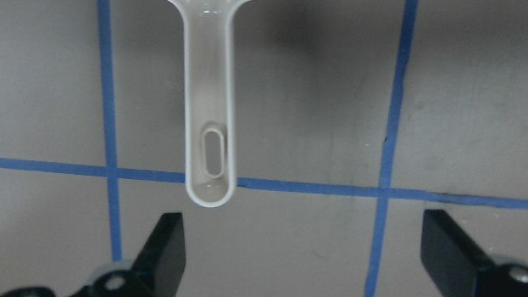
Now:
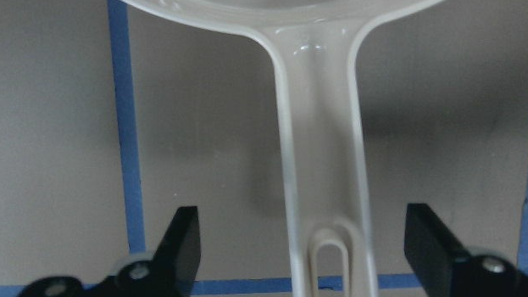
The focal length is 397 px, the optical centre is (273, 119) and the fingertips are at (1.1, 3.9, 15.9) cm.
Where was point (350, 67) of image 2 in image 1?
[226, 29]
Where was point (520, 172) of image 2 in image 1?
[382, 119]
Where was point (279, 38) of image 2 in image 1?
[188, 4]
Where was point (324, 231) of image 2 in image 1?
[210, 125]
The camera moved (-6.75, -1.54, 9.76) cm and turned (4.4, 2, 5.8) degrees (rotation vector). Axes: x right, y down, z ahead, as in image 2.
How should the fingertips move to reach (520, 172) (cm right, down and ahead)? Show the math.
Match in image 1: (382, 119)
Lens distortion: small
Without the rotation = (382, 119) rotated by (-4.4, -2, -5.8) degrees = (368, 139)
Disparity in x = 368 - 520 = -152 px
Pixels from centre = 368 - 273 = 95 px
Depth = (focal length * move right - pixels from centre * move ahead) / disparity = (397 * (-6.75) - 95 * 9.76) / (-152) = (-2679.75 - 927.2) / (-152) = -3606.95 / (-152) = 23.7 cm
Right of the camera = (x - centre x) * depth / focal length = (520 - 273) * 23.7 / 397 = 14.7 cm
Down from the camera = (y - centre y) * depth / focal length = (172 - 119) * 23.7 / 397 = 3.2 cm
Offset = (right, down, depth) - fingertips = (14.7, 3.2, 23.7) - (1.1, 3.9, 15.9) = (13.6, -0.7, 7.8) cm
Is that point where the fingertips would close? no
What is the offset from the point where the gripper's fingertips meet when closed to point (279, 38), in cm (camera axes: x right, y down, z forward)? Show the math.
Match in image 1: (188, 4)
Lens distortion: small
Without the rotation = (188, 4) rotated by (-4.4, -2, -5.8) degrees = (166, 45)
Disparity in x = 166 - 279 = -113 px
Pixels from centre = 166 - 273 = -107 px
Depth = (focal length * move right - pixels from centre * move ahead) / disparity = (397 * (-6.75) - (-107) * 9.76) / (-113) = (-2679.75 - (-1044.32)) / (-113) = -1635.43 / (-113) = 14.5 cm
Right of the camera = (x - centre x) * depth / focal length = (279 - 273) * 14.5 / 397 = 0.2 cm
Down from the camera = (y - centre y) * depth / focal length = (38 - 119) * 14.5 / 397 = -3.0 cm
Offset = (right, down, depth) - fingertips = (0.2, -3.0, 14.5) - (1.1, 3.9, 15.9) = (-0.9, -6.9, -1.4) cm
Is that point where the fingertips would close? no
